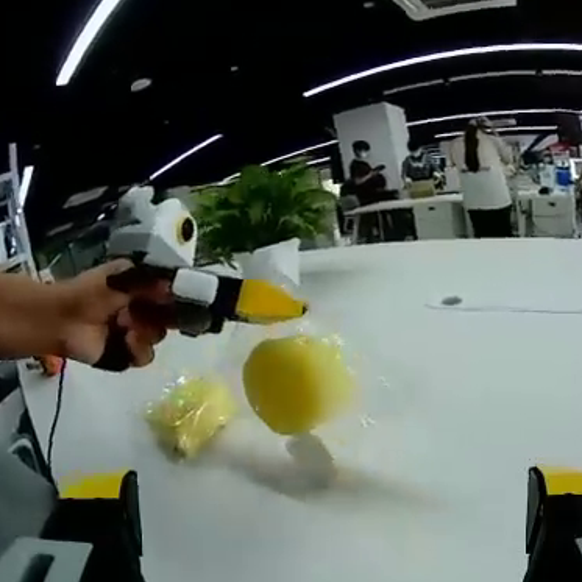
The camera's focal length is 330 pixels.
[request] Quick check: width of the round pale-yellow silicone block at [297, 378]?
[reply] 8 centimetres
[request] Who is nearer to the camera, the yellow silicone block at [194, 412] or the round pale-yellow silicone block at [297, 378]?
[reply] the round pale-yellow silicone block
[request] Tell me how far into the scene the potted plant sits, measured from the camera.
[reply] 66 centimetres
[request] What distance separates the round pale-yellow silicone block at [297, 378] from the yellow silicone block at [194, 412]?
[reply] 16 centimetres
